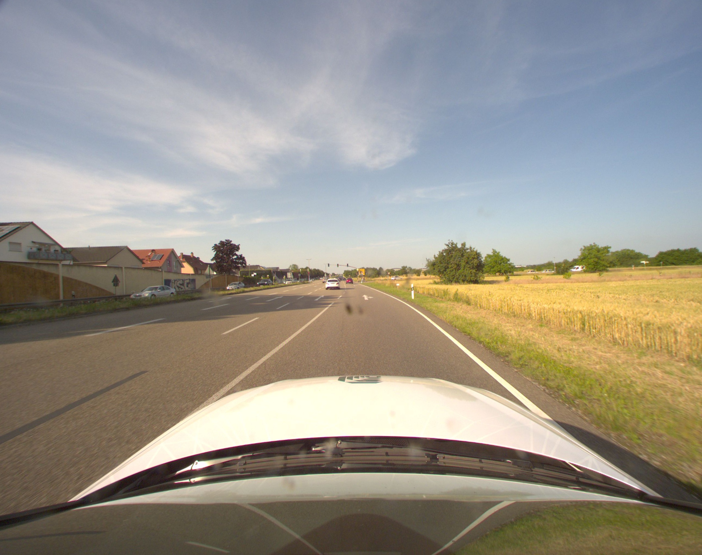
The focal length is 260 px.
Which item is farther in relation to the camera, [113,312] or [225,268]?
[225,268]

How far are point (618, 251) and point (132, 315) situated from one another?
10196cm

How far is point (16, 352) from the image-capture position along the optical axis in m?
5.58

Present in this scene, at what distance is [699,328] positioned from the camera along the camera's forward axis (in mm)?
4903

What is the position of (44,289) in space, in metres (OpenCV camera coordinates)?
(-23.79, 1.05, 20.07)

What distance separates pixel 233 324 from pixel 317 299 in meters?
9.73

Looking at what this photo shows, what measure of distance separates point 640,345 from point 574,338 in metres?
1.09

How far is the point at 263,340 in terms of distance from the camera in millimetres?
6393

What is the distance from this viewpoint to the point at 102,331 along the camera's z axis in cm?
792

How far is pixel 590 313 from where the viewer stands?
7.21 metres

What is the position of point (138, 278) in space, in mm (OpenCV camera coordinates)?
(-24306, 296, 29326)

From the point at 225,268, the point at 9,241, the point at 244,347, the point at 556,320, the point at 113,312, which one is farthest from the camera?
the point at 225,268

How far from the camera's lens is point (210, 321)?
942cm

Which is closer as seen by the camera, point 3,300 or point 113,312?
point 113,312

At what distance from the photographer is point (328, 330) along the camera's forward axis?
7.58 metres

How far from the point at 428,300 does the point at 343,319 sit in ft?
25.7

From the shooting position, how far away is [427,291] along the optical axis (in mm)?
22444

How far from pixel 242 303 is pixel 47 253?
43410 millimetres

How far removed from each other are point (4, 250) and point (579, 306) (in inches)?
2327

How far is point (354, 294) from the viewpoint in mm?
23398

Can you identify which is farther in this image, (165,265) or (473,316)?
(165,265)

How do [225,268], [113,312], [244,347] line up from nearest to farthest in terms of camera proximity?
[244,347] < [113,312] < [225,268]

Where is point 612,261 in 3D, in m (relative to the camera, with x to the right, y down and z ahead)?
(71.55, -3.92, 73.35)
